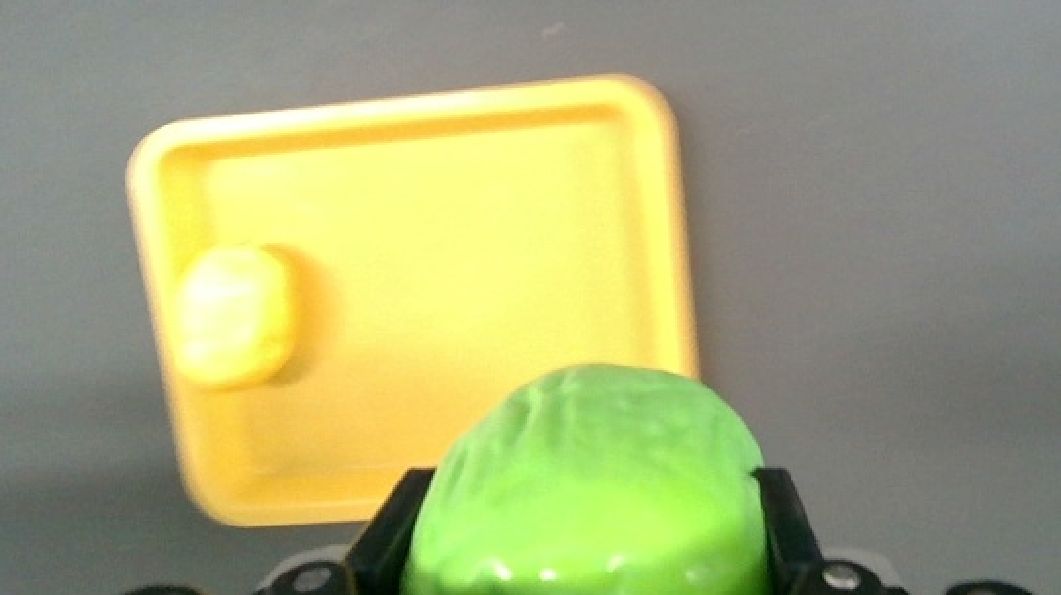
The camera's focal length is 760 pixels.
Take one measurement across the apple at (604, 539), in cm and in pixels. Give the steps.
Physical span ≈ 5.8 cm
Endpoints: (412, 539), (766, 539)
Span in pixels = 766 − 412 = 354 px
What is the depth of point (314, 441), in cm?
50.9
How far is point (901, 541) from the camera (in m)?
0.505
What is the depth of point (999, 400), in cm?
48.9
